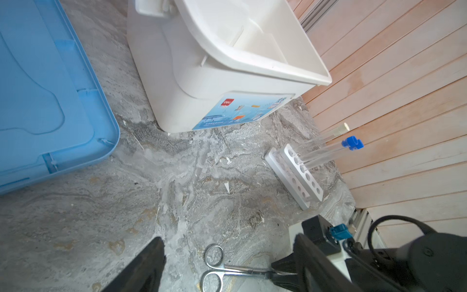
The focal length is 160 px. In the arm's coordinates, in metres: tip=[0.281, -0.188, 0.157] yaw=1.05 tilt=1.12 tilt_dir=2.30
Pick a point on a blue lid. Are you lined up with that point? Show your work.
Blue lid: at (60, 131)
Going straight down, the gripper lands at: (159, 253)
Gap right in the image ~ -0.132 m
Gap up in the image ~ 0.108 m
Image right, in the arm's axes = (cos(yaw), sin(yaw)) = (cos(1.05), sin(1.05)) = (0.498, 0.867)
Image up, in the arm's axes = (-sin(yaw), cos(yaw)) = (-0.867, 0.498)
Move = gap right * image right + gap up * image up = -0.132 * (0.498, 0.867) + 0.108 * (-0.867, 0.498) = (-0.159, -0.061) m
Goal = tip + move = (0.281, -0.188) + (-0.159, -0.061) = (0.122, -0.249) m
Distance to move = sqrt((-0.159)**2 + (-0.061)**2) = 0.170 m
Lined up (within 0.02 m)? 0.170 >= 0.02, so no
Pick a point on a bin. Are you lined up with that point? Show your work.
Bin: at (227, 58)
Going straight down, the gripper lands at: (159, 253)
Gap right in the image ~ -0.019 m (as if seen from straight overhead; perspective puts the point's pixel right of the landing spot)
Gap up in the image ~ 0.116 m
Image right, in the arm's axes = (cos(yaw), sin(yaw)) = (cos(1.05), sin(1.05)) = (0.498, 0.867)
Image up, in the arm's axes = (-sin(yaw), cos(yaw)) = (-0.867, 0.498)
Move = gap right * image right + gap up * image up = -0.019 * (0.498, 0.867) + 0.116 * (-0.867, 0.498) = (-0.110, 0.041) m
Goal = tip + move = (0.281, -0.188) + (-0.110, 0.041) = (0.171, -0.147) m
Distance to move = sqrt((-0.110)**2 + 0.041**2) = 0.117 m
Lined up (within 0.02 m)? 0.117 >= 0.02, so no
